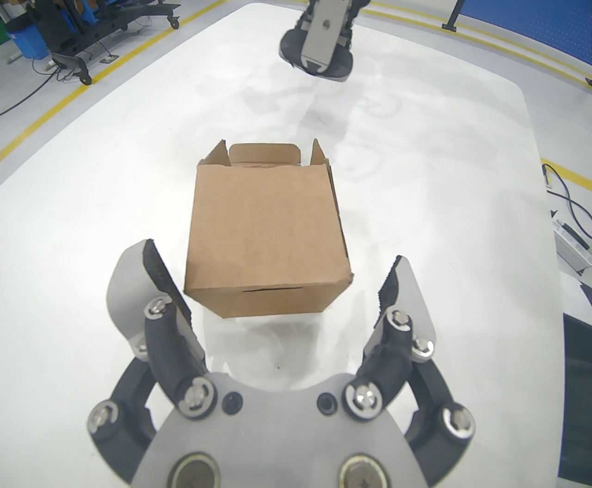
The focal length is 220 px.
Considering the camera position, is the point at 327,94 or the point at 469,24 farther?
the point at 469,24

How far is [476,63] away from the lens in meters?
1.637

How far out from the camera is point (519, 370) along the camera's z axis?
0.165 meters

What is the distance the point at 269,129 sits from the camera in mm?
272

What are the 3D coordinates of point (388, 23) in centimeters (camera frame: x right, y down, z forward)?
(98.0, -208.4, 189.2)

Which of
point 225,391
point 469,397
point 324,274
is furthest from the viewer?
point 469,397

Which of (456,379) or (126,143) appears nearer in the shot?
(456,379)

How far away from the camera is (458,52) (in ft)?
5.556

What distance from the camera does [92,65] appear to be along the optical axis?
153.8cm

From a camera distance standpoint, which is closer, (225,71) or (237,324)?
(237,324)

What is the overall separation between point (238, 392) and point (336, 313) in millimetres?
132

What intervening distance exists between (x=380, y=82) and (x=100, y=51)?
2505 mm

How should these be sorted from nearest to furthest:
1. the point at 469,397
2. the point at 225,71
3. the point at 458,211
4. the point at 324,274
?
the point at 324,274, the point at 469,397, the point at 458,211, the point at 225,71

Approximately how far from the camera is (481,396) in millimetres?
156

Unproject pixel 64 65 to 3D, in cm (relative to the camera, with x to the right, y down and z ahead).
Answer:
(-169.0, -141.7, 150.4)

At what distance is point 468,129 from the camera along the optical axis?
297 mm

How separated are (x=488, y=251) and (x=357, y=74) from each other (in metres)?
0.320

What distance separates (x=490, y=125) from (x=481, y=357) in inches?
13.19

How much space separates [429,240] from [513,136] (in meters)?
0.263

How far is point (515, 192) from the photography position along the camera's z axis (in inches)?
9.85

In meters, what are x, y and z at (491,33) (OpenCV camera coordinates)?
(1.898, -1.952, 1.724)

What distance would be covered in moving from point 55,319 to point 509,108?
0.649 meters

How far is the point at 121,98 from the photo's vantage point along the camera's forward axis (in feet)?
0.948
